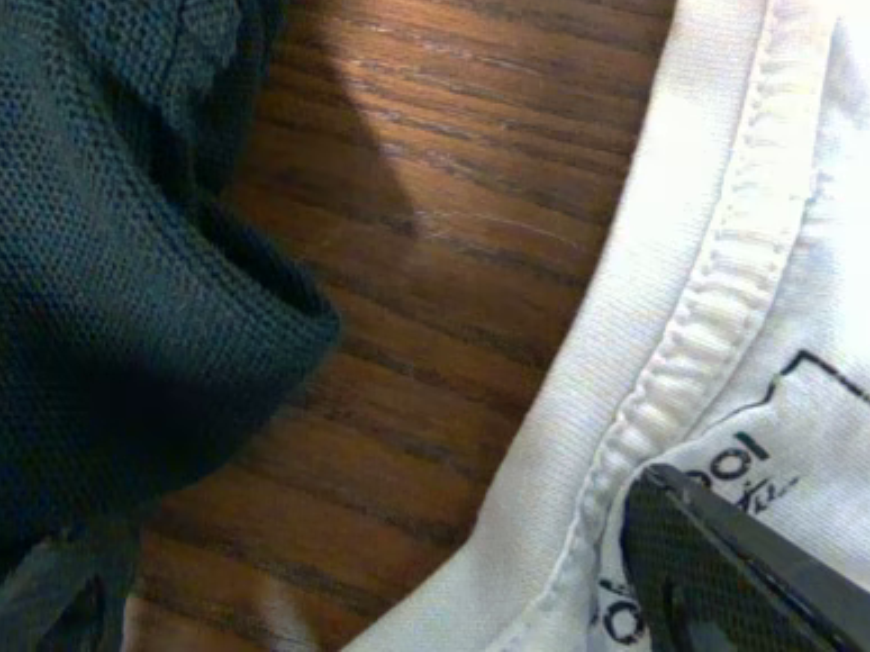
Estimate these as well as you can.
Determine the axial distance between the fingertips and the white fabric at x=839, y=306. Around 13 mm forward.
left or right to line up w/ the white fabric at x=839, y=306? I'm going with right.
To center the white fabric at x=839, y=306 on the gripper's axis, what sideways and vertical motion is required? Go 61 mm right and 23 mm up.
